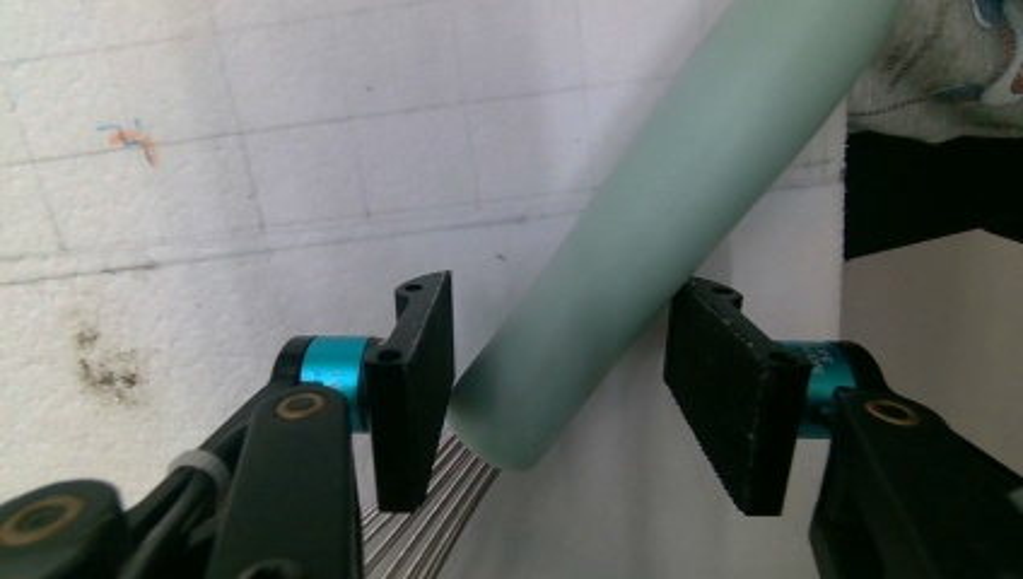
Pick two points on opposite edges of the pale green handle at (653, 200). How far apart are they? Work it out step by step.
Physical size ≈ 2.0 cm
Endpoints: (616, 170), (712, 247)
Apparent size = √((712 − 616)² + (247 − 170)²) = 123 px
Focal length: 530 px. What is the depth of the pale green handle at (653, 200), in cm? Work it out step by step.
Distance = focal length × physical size ÷ apparent size = 530 × 2.0 ÷ 123 = 8.6 cm
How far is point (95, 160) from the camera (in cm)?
11.1
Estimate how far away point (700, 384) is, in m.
0.082
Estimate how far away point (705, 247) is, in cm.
8.3
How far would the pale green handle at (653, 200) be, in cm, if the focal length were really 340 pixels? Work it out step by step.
Distance = focal length × physical size ÷ apparent size = 340 × 2.0 ÷ 123 = 5.5 cm
